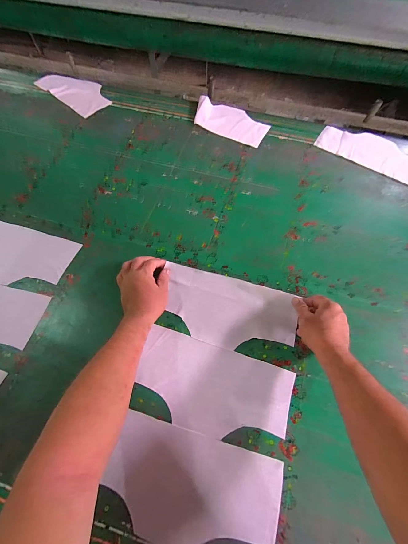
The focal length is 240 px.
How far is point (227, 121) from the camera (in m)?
0.763
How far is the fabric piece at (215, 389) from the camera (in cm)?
45.0
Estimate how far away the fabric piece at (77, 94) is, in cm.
85.0
